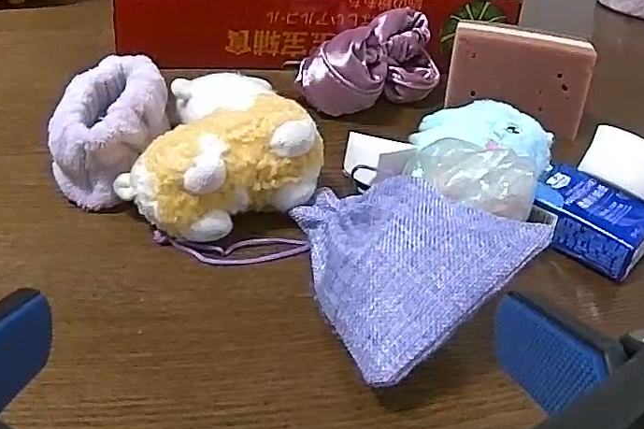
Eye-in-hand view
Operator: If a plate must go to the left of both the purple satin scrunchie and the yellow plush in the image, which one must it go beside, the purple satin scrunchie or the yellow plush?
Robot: The yellow plush
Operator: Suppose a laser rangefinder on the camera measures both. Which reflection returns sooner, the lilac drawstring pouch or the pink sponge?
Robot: The lilac drawstring pouch
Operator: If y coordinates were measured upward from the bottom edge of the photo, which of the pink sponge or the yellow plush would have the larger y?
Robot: The pink sponge
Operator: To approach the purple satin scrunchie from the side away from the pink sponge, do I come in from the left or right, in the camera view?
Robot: Left
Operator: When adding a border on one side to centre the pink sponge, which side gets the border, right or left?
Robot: Right
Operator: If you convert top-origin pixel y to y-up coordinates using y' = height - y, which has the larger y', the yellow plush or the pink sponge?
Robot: The pink sponge
